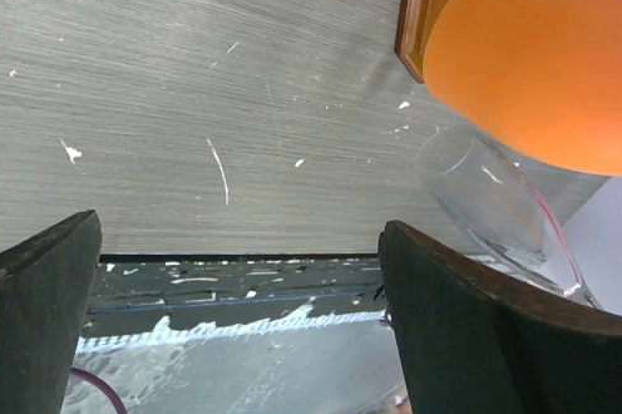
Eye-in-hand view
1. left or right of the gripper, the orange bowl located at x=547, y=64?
right
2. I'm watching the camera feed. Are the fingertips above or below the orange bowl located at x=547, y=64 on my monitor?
below
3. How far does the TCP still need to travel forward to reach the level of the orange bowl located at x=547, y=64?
about 6.9 centimeters
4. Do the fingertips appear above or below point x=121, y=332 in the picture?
above
